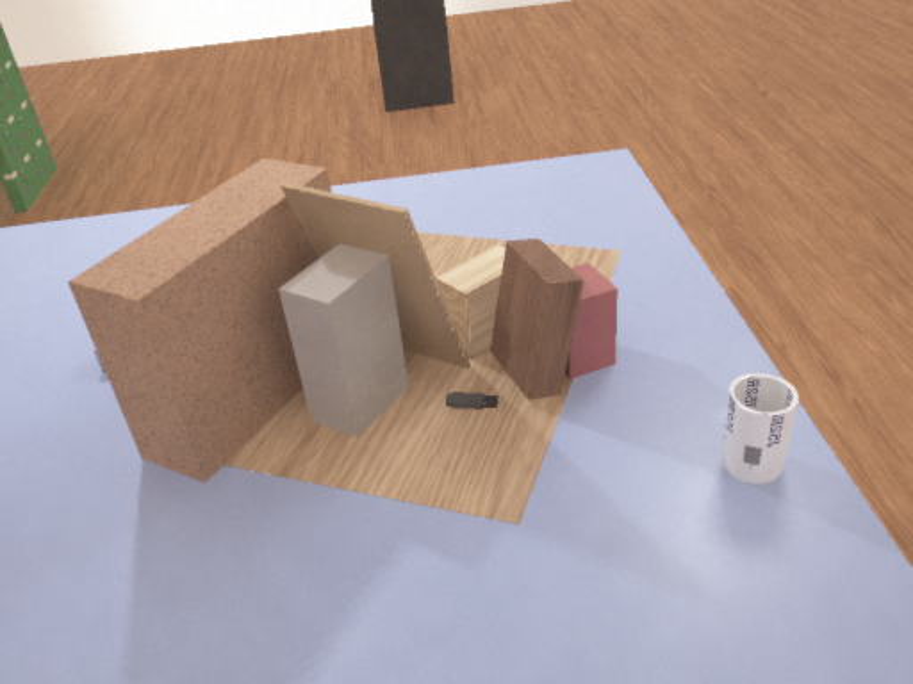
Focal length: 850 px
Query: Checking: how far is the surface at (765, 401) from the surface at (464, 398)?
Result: 240 millimeters
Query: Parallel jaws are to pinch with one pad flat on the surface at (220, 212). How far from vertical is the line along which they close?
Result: 0 deg
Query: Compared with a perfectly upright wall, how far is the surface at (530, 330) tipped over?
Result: 12 deg
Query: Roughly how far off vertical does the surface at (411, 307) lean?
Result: 18 deg
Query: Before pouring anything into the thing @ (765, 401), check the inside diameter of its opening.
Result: 40 millimeters
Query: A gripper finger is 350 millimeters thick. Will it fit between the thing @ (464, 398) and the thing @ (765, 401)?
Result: no
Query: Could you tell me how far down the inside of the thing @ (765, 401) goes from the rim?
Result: 66 millimeters
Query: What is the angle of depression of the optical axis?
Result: 36 deg
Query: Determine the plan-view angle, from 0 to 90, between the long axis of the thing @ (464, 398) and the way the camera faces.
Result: 76 deg
